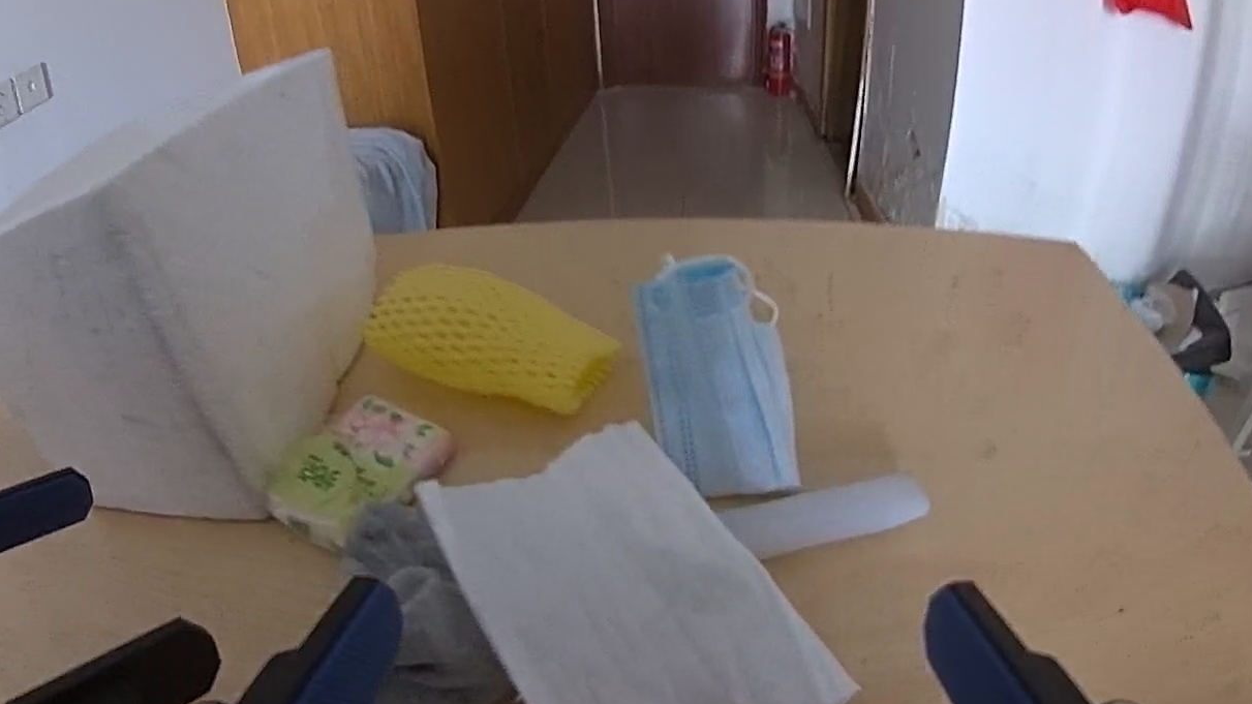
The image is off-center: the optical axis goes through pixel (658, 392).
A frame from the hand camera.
I need the 3D location of the mask pack in the camera's coordinate frame (x right, y down, z forward). What is it in centimetres? -> 2.0, -0.2, 21.6
